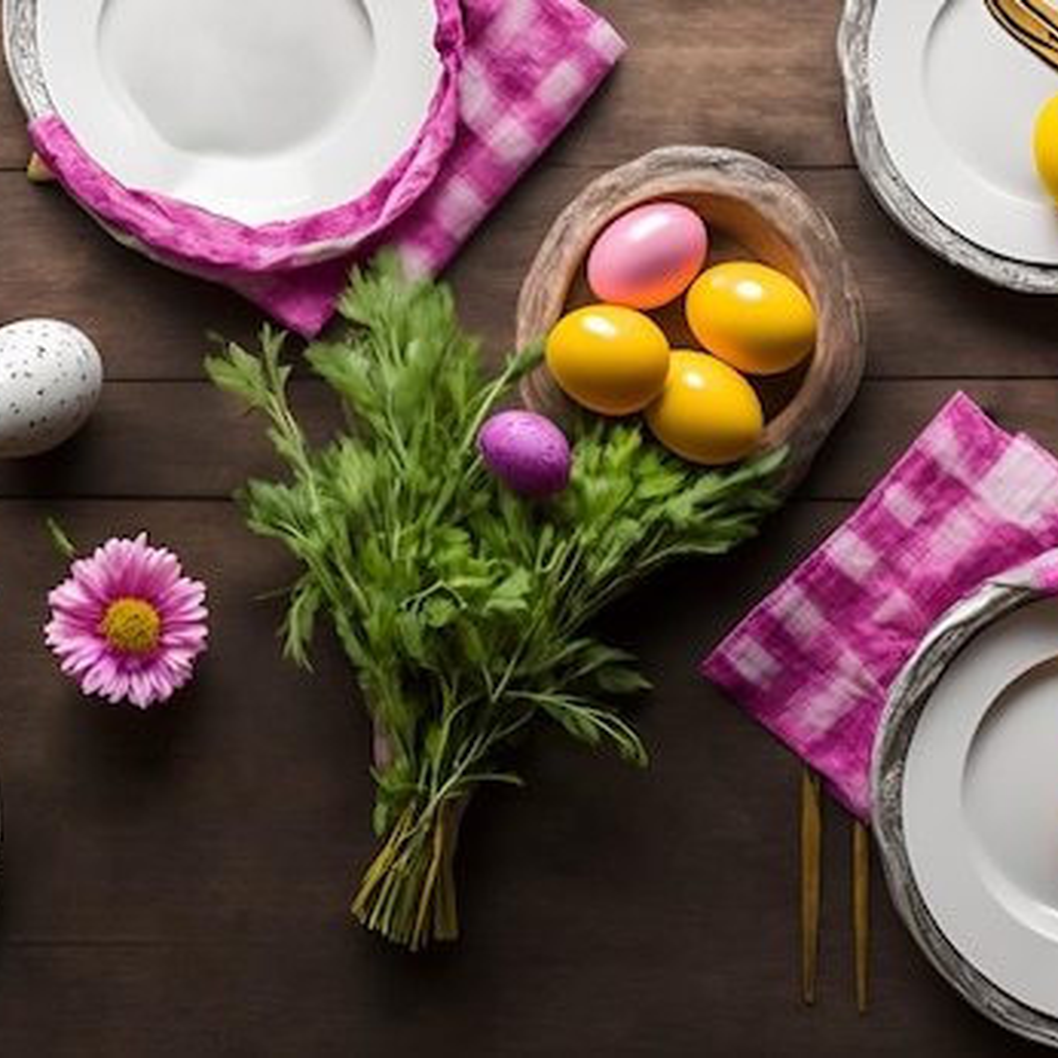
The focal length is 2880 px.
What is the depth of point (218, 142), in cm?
130.9
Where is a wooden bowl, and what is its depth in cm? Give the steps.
Position in the image: (735, 233)
Edge pixels: (561, 212), (863, 353)
Apparent size = √((863 − 561)² + (353 − 212)²) = 333 px
True size ≈ 14.6 cm
Distance from the camera = focal length × true size / apparent size = 2880 × 14.6 / 333 = 126.3 cm
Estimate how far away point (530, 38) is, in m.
1.308
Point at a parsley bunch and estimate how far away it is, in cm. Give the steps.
Position in the image: (460, 564)
Edge pixels: (423, 282), (454, 937)
Apparent size = √((454 − 423)² + (937 − 282)²) = 656 px
True size ≈ 27.9 cm
Distance from the camera = focal length × true size / apparent size = 2880 × 27.9 / 656 = 122.5 cm
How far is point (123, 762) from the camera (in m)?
1.298
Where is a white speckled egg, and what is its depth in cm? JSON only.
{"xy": [22, 389], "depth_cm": 123.8}
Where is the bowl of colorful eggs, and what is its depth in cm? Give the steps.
Position in the image: (698, 310)
Edge pixels: (542, 246), (860, 374)
Apparent size = √((860 − 542)² + (374 − 246)²) = 343 px
True size ≈ 14.8 cm
Distance from the camera = focal length × true size / apparent size = 2880 × 14.8 / 343 = 124.3 cm
